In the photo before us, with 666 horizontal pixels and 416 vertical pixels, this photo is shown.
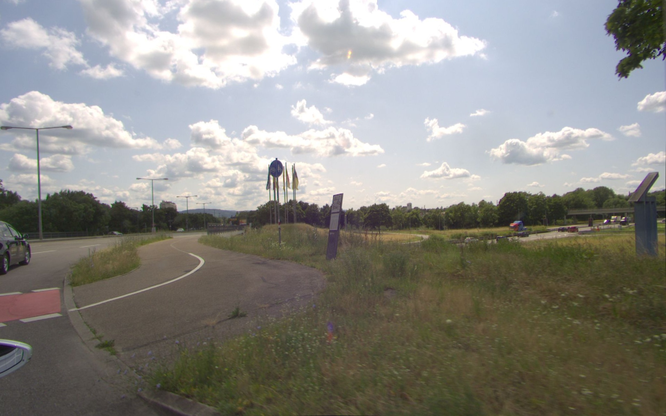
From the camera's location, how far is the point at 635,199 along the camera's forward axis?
2012 inches

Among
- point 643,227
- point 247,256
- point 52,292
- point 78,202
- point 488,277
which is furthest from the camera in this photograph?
point 78,202

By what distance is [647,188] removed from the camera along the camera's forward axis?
175 ft

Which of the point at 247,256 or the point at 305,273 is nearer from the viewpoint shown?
the point at 305,273

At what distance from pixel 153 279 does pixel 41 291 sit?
2.23m

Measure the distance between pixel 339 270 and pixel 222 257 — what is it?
640 cm

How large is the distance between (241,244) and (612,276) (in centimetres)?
1322

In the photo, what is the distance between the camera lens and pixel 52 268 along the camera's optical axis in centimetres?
1125

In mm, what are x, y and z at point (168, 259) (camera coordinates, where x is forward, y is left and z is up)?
(12296, 5942, -1565)

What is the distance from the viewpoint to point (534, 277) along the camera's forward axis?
5.58 meters

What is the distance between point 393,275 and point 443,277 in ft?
3.32

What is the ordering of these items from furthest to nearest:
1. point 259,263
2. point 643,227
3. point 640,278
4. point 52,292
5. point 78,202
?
point 78,202 > point 643,227 > point 259,263 > point 52,292 > point 640,278

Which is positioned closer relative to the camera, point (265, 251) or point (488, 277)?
point (488, 277)

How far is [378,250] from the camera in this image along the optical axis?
34.8 ft

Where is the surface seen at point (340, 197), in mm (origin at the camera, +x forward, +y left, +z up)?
(10477, -213, 494)

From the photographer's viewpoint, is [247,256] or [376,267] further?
[247,256]

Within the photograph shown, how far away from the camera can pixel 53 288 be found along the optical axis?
811cm

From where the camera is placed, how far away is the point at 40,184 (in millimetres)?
31944

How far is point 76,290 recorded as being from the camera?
7.75 metres

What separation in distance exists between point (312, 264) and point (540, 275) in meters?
5.45

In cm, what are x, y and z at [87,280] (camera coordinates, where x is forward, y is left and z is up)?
(866, 626, -163)

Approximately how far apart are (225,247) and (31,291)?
7601 millimetres

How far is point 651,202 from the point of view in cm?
5608
